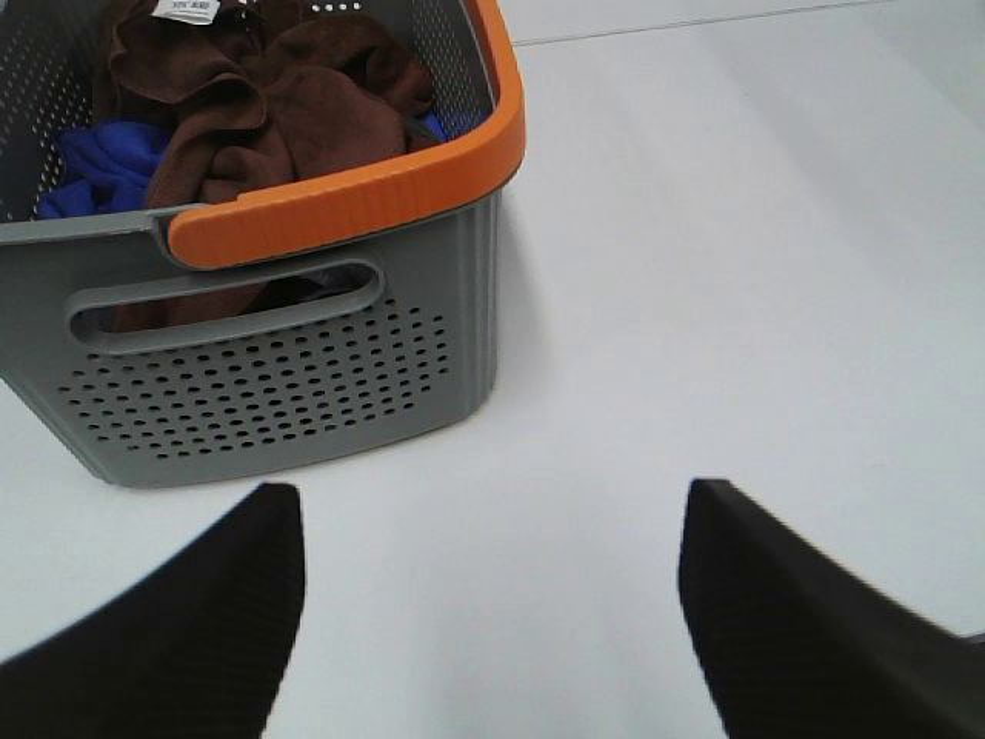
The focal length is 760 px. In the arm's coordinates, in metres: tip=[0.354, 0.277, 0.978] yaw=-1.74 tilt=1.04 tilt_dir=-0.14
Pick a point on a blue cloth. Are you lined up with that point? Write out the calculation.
Blue cloth: pixel (100, 162)
Going straight down, the gripper lands: below the picture
Error right in the picture: about -0.232 m
Error up in the picture: about 0.312 m
Picture right, in the arm's axes = (cos(yaw), sin(yaw)) = (cos(-1.74), sin(-1.74)) = (-0.168, -0.986)
Picture up, in the arm's axes = (-sin(yaw), cos(yaw)) = (0.986, -0.168)
Move = error right * picture right + error up * picture up = -0.232 * (-0.168, -0.986) + 0.312 * (0.986, -0.168) = (0.347, 0.176) m
New position = tip + move = (0.354, 0.277) + (0.347, 0.176) = (0.701, 0.453) m
Length of the move = sqrt(0.347^2 + 0.176^2) = 0.389 m
Lined up (within 0.02 m)? 0.389 >= 0.02, so no
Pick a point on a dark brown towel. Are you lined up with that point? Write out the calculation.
Dark brown towel: pixel (263, 116)
Going straight down, the gripper lands: below the picture
Error right in the picture: about -0.134 m
Error up in the picture: about 0.329 m
Picture right, in the arm's axes = (cos(yaw), sin(yaw)) = (cos(-1.74), sin(-1.74)) = (-0.168, -0.986)
Picture up, in the arm's axes = (-sin(yaw), cos(yaw)) = (0.986, -0.168)
Move = error right * picture right + error up * picture up = -0.134 * (-0.168, -0.986) + 0.329 * (0.986, -0.168) = (0.347, 0.077) m
New position = tip + move = (0.354, 0.277) + (0.347, 0.077) = (0.701, 0.354) m
Length of the move = sqrt(0.347^2 + 0.077^2) = 0.355 m
Lined up (within 0.02 m)? 0.355 >= 0.02, so no
